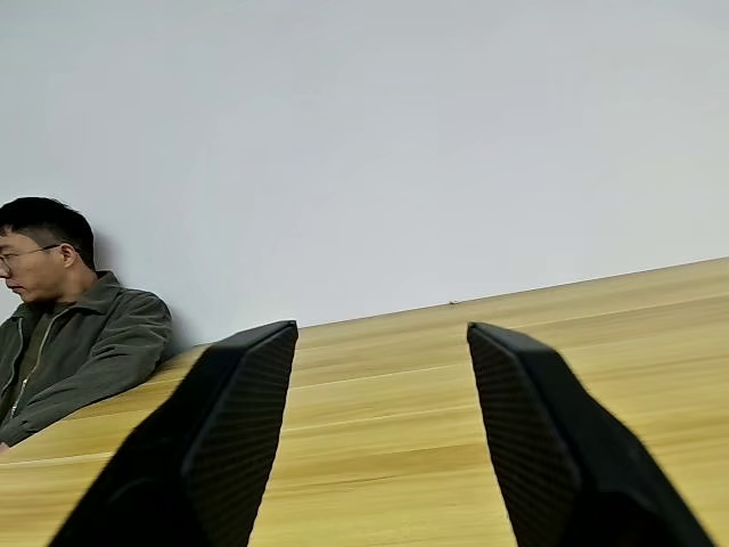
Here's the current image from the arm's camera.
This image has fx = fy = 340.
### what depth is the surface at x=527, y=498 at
About 6.6 cm.

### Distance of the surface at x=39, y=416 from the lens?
Roughly 63.5 cm from the viewpoint.

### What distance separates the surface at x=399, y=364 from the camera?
Around 55.7 cm.

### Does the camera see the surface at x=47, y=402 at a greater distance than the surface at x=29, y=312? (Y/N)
N

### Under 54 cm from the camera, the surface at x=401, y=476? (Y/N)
Y

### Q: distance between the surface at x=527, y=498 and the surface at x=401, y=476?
The distance is about 28.6 cm.

